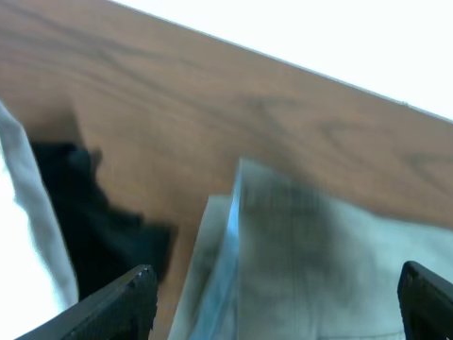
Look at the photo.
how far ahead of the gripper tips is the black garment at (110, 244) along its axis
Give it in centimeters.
Close to 9.2 centimeters.
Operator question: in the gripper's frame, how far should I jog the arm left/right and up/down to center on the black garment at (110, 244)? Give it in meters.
Shift 0.108 meters left and 0.063 meters down.
